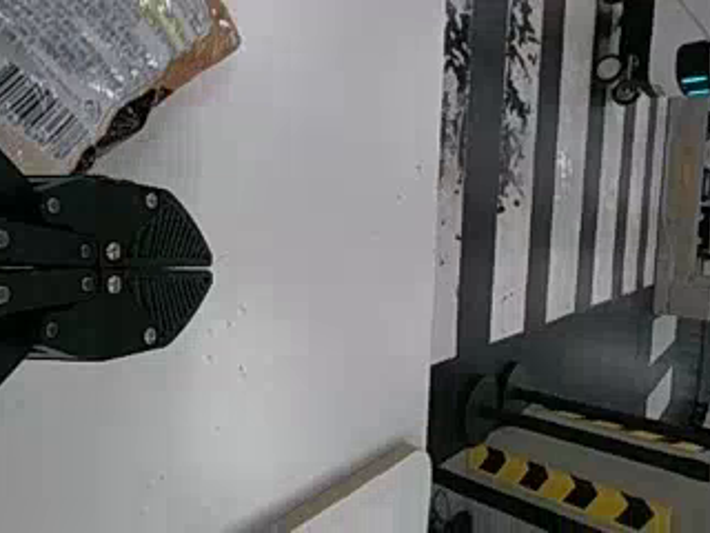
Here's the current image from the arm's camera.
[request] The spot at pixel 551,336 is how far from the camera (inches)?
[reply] 115.0
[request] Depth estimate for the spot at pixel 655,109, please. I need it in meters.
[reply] 4.665
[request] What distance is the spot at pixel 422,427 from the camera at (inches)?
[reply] 18.1
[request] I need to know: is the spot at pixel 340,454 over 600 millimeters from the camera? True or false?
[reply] false
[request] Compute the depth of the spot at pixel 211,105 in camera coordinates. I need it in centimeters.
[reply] 26.6
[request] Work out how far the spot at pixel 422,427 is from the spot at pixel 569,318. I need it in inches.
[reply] 119.3
